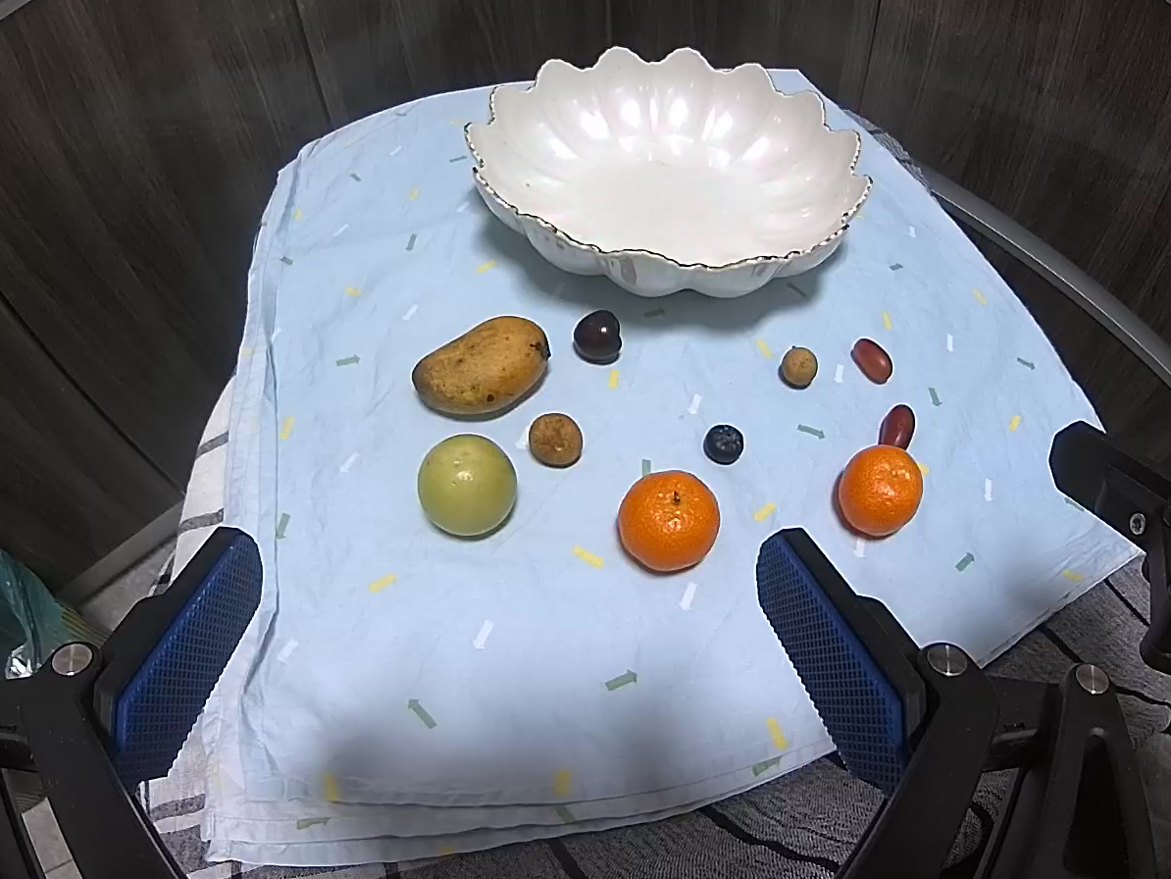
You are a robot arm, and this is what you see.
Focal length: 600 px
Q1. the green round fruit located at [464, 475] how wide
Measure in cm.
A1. Width-wise, the green round fruit located at [464, 475] comes in at 4.5 cm.

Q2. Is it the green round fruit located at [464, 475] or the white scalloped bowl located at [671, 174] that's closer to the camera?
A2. When the green round fruit located at [464, 475] and the white scalloped bowl located at [671, 174] are compared by distance to the camera, the closer is the green round fruit.

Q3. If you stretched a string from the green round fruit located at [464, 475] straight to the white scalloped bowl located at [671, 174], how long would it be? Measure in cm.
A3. Between the green round fruit located at [464, 475] and the white scalloped bowl located at [671, 174], the distance is 30.9 cm.

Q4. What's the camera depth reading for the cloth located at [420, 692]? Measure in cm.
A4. The camera sees the cloth located at [420, 692] at a depth of 23.7 cm.

